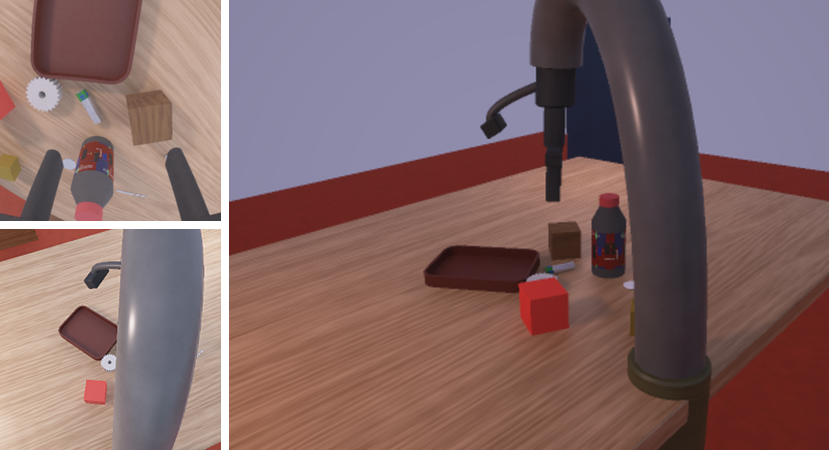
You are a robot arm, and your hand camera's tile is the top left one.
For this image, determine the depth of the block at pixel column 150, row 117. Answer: ~18.6 cm
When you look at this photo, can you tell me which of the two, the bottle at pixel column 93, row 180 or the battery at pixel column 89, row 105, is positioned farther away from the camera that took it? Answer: the battery
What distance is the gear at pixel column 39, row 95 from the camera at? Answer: ~21.4 cm
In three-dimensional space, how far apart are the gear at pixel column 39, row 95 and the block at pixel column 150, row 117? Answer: ~14.4 cm
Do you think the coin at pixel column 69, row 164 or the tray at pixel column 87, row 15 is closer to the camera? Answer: the tray
